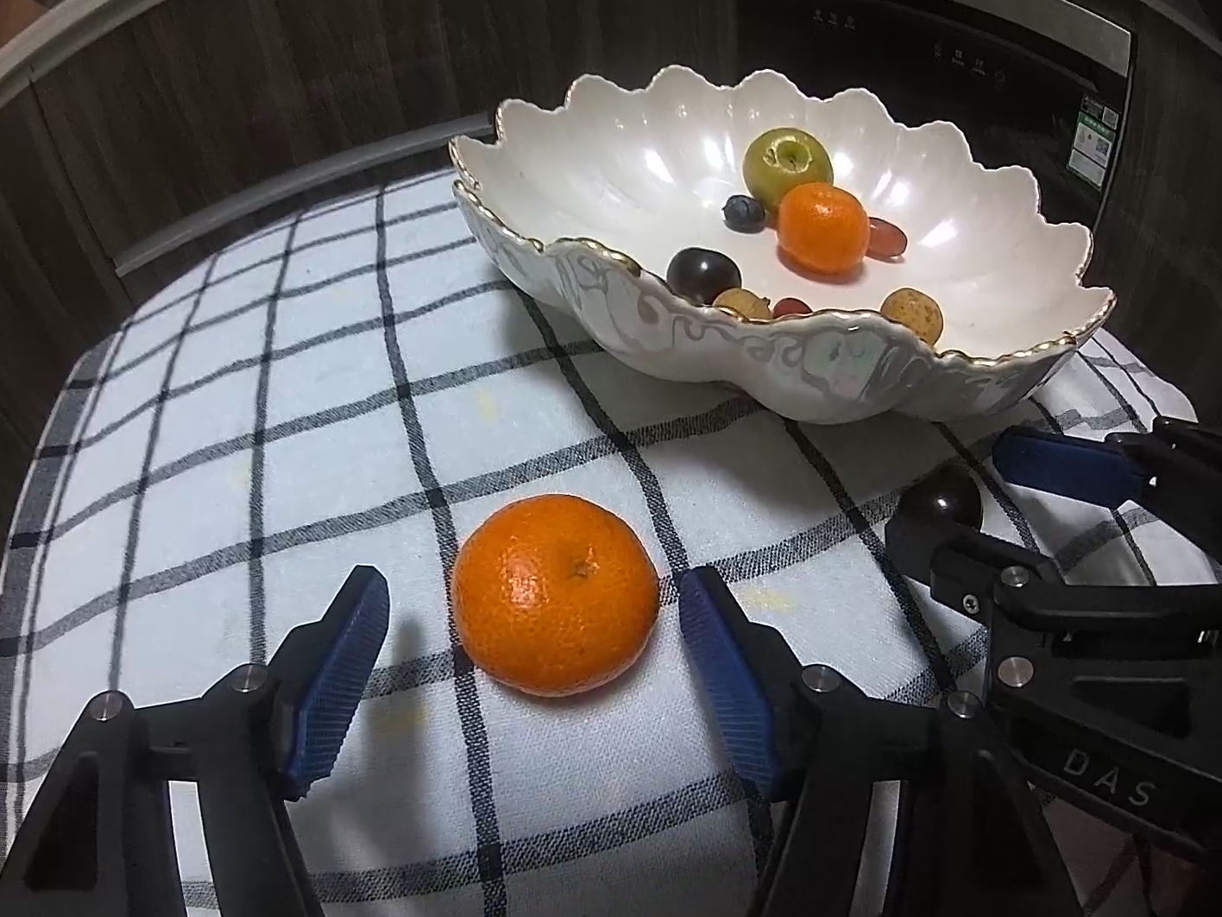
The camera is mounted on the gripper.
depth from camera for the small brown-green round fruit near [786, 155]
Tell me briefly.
Maybe 20.9 cm.
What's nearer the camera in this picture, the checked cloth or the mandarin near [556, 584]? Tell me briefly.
It looks like the mandarin is nearer.
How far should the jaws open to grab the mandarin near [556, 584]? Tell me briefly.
Somewhere near 4.5 cm.
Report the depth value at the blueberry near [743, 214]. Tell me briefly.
22.9 cm from the camera.
